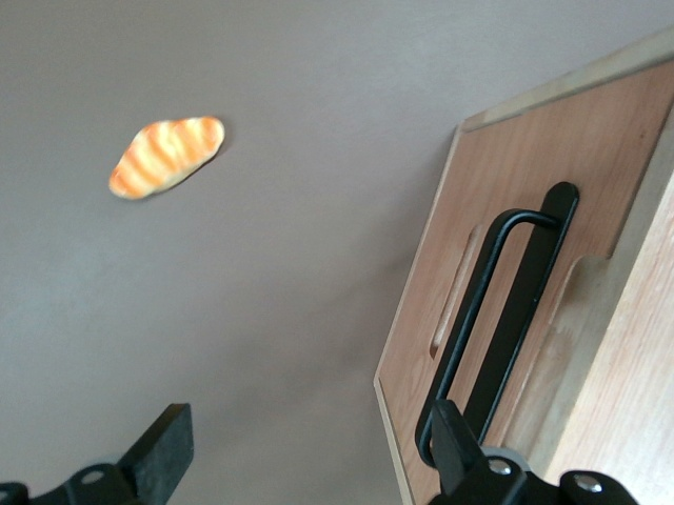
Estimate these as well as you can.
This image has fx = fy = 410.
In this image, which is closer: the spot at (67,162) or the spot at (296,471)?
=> The spot at (67,162)
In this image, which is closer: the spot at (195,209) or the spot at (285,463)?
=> The spot at (195,209)
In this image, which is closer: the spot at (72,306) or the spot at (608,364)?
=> The spot at (608,364)
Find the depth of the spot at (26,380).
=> Approx. 19.2 inches
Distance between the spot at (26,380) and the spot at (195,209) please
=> Approx. 11.6 inches
